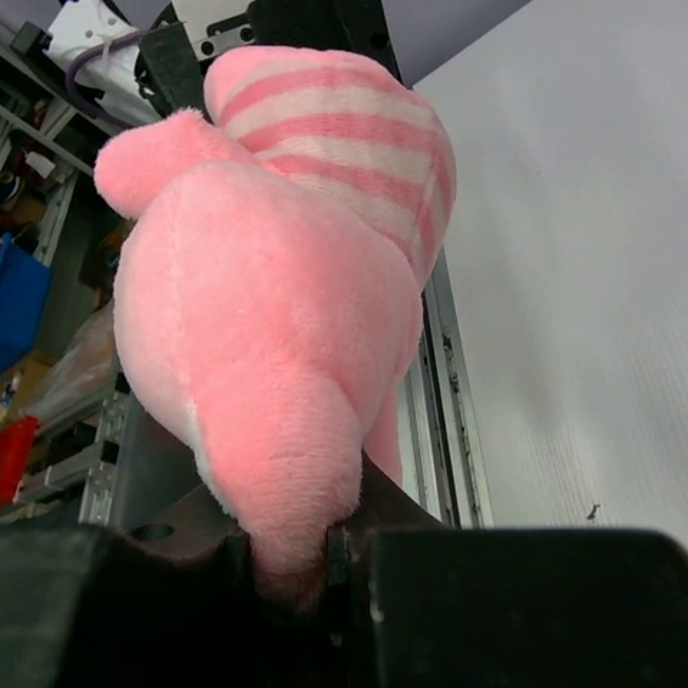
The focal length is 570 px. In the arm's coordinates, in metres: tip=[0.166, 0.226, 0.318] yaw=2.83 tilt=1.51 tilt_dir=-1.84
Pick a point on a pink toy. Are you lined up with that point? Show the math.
Pink toy: at (280, 251)
Spot straight below the gripper: (309, 421)
Offset right in the image ≈ 0.034 m (as if seen from straight overhead; perspective puts the point's pixel left of the landing spot)
Offset up in the image ≈ 0.003 m
Image right, in the arm's axes = (cos(yaw), sin(yaw)) = (cos(2.83), sin(2.83)) = (-0.952, 0.307)
Image up, in the arm's axes = (-sin(yaw), cos(yaw)) = (-0.307, -0.952)
Move = offset right × image right + offset up × image up = 0.034 × (-0.952, 0.307) + 0.003 × (-0.307, -0.952) = (-0.033, 0.008) m
New position = tip + move = (0.166, 0.226) + (-0.033, 0.008) = (0.133, 0.234) m
Distance to move = √((-0.033)² + 0.008²) = 0.034 m
Lined up (within 0.02 m)? 0.034 ≥ 0.02, so no
